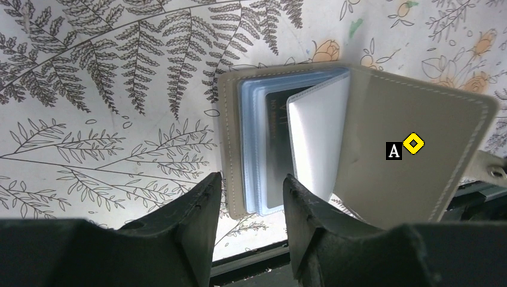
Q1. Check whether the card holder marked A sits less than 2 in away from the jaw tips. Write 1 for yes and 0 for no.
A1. 0

